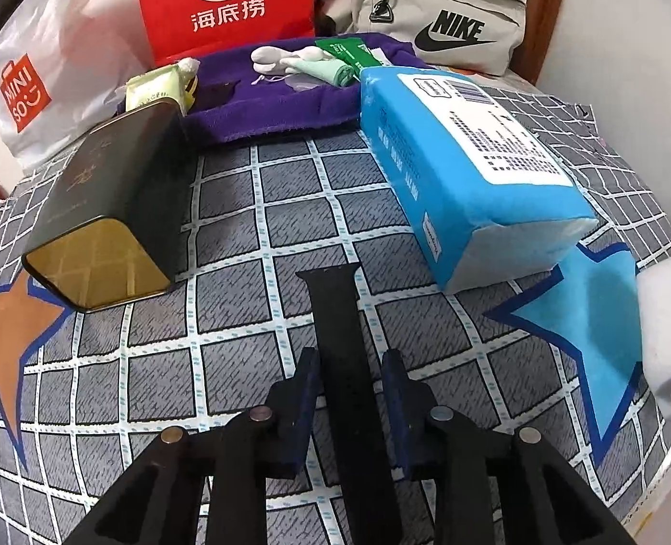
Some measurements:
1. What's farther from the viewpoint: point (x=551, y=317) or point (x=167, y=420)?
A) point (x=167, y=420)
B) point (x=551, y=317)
B
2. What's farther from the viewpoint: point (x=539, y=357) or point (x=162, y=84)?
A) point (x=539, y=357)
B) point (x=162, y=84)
B
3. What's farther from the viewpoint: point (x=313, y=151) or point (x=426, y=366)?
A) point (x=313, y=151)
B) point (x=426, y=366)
A
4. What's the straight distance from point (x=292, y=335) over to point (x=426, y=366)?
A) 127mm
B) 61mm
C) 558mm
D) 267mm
B
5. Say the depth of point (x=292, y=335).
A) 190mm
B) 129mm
B
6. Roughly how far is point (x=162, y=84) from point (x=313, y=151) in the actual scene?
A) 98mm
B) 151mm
B
